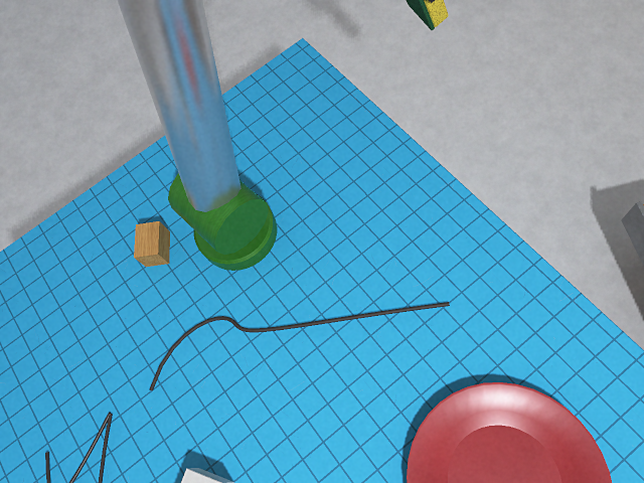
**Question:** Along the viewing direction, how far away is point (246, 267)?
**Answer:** approx. 0.763 m

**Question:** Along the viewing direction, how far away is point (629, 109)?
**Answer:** approx. 1.739 m

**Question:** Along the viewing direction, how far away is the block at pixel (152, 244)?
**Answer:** approx. 0.766 m

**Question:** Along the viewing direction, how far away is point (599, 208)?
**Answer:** approx. 1.622 m

